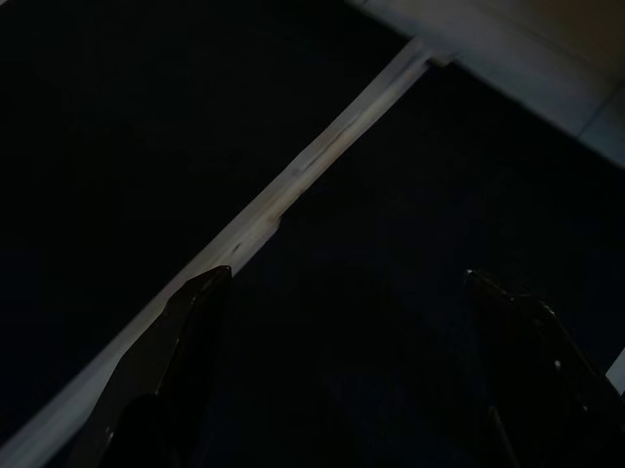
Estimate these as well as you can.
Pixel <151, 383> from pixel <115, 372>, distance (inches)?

roughly 0.5 inches

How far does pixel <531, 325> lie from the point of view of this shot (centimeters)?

roughly 7.8 centimeters

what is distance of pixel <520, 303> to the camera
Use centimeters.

roughly 8.5 centimeters

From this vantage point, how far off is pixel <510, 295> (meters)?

roughly 0.090 meters

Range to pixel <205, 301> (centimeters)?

roughly 8.5 centimeters

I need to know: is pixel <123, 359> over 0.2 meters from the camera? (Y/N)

N

